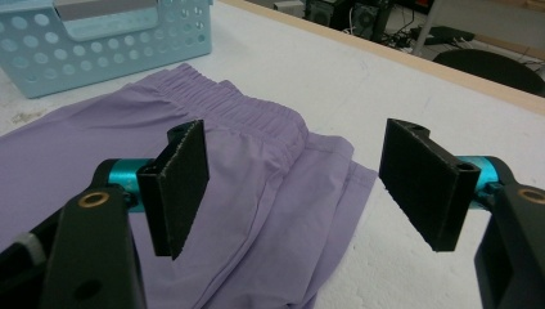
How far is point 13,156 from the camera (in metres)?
0.189

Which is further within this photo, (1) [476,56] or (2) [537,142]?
(1) [476,56]

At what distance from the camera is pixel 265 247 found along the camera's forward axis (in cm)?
17.6

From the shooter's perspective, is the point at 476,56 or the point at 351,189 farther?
the point at 476,56

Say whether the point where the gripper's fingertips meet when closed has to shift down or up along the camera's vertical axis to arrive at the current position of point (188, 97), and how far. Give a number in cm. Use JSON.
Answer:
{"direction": "up", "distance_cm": 5.4}

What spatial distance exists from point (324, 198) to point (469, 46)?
2271 millimetres

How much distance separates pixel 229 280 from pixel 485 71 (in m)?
0.978

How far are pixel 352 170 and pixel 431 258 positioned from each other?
80 mm

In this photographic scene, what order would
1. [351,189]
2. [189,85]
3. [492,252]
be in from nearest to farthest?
[492,252]
[351,189]
[189,85]

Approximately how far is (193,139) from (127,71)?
254 mm

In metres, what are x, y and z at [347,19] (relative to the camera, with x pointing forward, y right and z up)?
(1.544, 0.420, 0.744)

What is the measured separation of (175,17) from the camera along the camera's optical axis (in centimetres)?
28.8

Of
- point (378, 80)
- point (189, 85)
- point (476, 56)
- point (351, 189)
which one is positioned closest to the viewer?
point (351, 189)

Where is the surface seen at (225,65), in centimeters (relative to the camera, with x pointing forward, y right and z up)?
(32.7, -5.4, 10.4)

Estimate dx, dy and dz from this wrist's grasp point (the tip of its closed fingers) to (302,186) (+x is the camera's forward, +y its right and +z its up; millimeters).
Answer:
(92, 14, -17)

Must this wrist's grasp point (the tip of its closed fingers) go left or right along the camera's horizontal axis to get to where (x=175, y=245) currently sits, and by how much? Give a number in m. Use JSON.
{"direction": "left", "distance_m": 0.036}

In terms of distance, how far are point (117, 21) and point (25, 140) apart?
14.3 cm

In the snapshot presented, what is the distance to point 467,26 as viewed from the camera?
143.1 centimetres

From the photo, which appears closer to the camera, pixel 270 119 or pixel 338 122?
pixel 270 119

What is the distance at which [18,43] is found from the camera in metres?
0.229

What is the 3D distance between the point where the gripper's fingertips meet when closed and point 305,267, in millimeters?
82

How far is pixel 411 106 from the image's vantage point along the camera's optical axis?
29.2 cm

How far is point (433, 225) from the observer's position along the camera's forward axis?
81 mm

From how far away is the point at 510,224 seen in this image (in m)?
0.062

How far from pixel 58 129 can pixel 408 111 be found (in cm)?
31.0

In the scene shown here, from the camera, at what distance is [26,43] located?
0.231 metres

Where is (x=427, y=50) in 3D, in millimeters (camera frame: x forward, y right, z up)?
(1821, 1019, 677)
